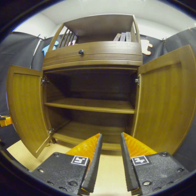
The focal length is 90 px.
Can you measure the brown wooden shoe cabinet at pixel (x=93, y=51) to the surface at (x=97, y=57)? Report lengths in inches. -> I get 1.6in.
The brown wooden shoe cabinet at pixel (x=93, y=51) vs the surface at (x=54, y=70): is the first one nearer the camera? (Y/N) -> Y
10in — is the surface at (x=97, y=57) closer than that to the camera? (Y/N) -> N
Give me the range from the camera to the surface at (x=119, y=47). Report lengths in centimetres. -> Depth: 32.5cm.
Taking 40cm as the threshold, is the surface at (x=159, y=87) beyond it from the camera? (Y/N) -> N
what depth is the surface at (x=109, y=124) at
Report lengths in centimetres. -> It's roughly 78.6cm from the lens.
